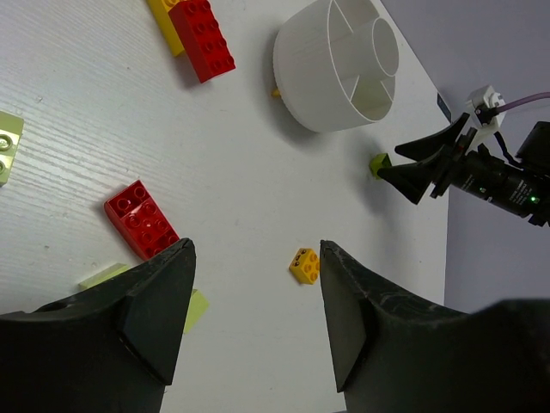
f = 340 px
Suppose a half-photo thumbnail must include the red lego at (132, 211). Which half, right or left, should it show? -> left
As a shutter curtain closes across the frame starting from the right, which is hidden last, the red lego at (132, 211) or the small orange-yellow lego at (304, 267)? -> the red lego
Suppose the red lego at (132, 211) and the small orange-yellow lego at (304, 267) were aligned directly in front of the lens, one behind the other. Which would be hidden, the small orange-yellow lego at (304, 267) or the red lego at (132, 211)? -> the small orange-yellow lego
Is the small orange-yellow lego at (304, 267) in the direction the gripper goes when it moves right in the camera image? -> yes
